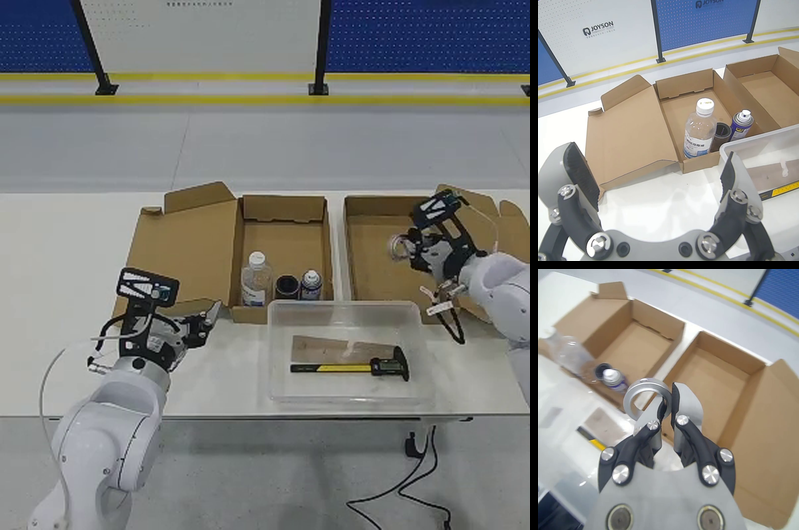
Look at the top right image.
Distance of the surface at <768, 85> from the lens, in centimetres? Roughly is fine.
roughly 57 cm
What's the depth of the surface at <674, 217> in this frame, in centimetres? Roughly is fine.
roughly 32 cm
Could you estimate how much farther the surface at <787, 4> is from the camera than the surface at <726, 146>, in centimetres? Roughly is fine.
roughly 197 cm
Give me the direct distance from the surface at <687, 79> to the surface at <768, 85>. In centimetres, please. Roughly is fine.
roughly 30 cm
Need depth of the surface at <627, 129> from the camera. In centimetres, please. Roughly is fine.
roughly 45 cm
please estimate depth for the surface at <745, 19>
In centimetres, please. Roughly is fine.
roughly 235 cm
Looking at this photo, what's the depth of the surface at <687, 79>, in centimetres? Roughly is fine.
roughly 54 cm
Estimate the distance that separates the surface at <726, 146> and the surface at <745, 19>. In centimetres, please. Roughly is fine.
roughly 283 cm
